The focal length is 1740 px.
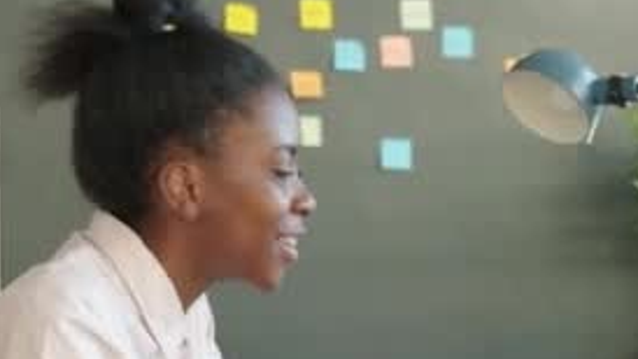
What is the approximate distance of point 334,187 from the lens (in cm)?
460

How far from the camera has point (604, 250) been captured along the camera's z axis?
469cm

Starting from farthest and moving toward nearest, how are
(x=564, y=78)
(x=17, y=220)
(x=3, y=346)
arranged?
(x=17, y=220), (x=564, y=78), (x=3, y=346)

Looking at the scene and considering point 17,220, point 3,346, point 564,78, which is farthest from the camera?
point 17,220

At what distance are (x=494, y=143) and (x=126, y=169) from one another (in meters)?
3.00

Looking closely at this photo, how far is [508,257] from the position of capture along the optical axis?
468 cm

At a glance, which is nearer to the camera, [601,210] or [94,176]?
[94,176]

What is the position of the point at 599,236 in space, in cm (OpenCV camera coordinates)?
(75, 15, 469)

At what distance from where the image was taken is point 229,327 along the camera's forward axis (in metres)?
4.56

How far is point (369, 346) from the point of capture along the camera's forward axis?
4.63 meters

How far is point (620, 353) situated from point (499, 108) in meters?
0.74

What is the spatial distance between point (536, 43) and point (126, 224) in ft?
9.97

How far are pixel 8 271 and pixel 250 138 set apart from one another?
283cm

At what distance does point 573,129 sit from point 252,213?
487 millimetres

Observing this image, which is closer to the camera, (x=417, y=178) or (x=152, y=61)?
(x=152, y=61)

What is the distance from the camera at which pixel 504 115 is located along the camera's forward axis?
15.4ft

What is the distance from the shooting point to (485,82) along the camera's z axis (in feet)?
15.3

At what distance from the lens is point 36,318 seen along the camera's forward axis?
5.00 feet

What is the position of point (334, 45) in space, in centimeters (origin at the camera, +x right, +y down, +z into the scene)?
(4, -35, 460)

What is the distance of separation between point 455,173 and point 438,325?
41 centimetres

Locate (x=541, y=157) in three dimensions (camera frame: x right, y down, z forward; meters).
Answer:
(0.60, -0.06, 4.69)

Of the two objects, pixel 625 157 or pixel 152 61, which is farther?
pixel 625 157

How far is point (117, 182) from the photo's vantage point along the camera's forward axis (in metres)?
1.77
